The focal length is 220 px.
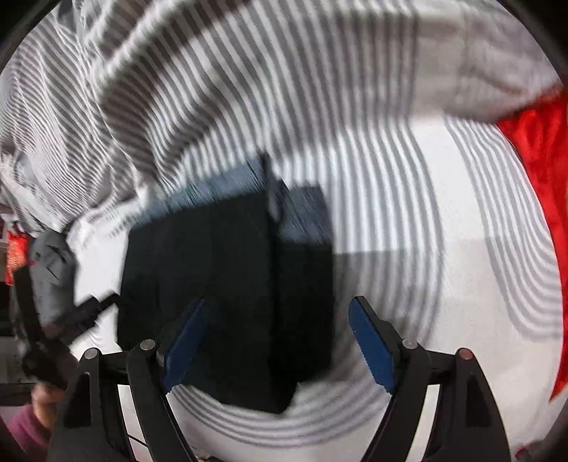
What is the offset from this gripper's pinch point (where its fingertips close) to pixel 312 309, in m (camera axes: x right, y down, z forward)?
(0.023, 0.015, 0.029)

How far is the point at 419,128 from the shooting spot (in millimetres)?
190

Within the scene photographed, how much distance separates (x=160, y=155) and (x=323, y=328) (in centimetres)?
28.3

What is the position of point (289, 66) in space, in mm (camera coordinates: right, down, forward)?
(8, -154, 146)

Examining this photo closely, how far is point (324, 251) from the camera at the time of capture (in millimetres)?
171

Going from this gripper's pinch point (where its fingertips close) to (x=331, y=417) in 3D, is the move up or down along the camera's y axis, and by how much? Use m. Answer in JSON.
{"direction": "down", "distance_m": 0.131}

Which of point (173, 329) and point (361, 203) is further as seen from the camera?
point (361, 203)

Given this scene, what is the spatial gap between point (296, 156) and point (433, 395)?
28.8cm

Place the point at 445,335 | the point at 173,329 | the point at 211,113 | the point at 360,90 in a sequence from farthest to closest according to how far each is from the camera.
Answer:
1. the point at 211,113
2. the point at 360,90
3. the point at 445,335
4. the point at 173,329

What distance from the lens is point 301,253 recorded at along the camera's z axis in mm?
168

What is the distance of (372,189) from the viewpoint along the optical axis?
19.6 cm

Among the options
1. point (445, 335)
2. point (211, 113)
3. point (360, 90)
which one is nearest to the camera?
point (445, 335)

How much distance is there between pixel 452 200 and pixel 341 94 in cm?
15.1

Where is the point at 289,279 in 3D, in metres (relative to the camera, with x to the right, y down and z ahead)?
(0.007, 0.028, 0.161)

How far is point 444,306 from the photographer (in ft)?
0.48

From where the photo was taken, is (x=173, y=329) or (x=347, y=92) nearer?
(x=173, y=329)

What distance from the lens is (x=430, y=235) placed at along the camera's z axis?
165 mm

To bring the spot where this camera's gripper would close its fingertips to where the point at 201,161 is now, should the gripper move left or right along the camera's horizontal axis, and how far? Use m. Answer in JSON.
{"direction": "left", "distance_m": 0.103}

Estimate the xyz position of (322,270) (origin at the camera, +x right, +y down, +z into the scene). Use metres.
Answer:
(0.033, 0.022, 0.167)

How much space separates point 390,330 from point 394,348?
0.01m

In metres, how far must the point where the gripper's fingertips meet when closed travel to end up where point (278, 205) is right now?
0.08

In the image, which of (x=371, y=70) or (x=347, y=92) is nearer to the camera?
(x=371, y=70)

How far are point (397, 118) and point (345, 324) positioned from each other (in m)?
0.23

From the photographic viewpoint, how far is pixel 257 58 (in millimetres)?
142

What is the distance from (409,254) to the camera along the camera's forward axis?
0.17 m

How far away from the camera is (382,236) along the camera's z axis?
0.599ft

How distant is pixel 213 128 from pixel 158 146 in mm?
84
